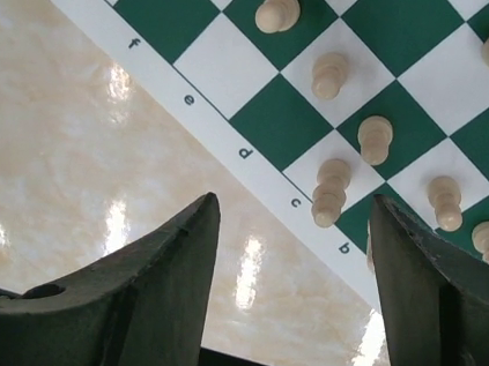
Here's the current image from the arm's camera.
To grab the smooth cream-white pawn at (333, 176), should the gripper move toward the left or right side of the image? right
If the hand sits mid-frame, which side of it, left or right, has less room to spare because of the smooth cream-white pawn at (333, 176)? right
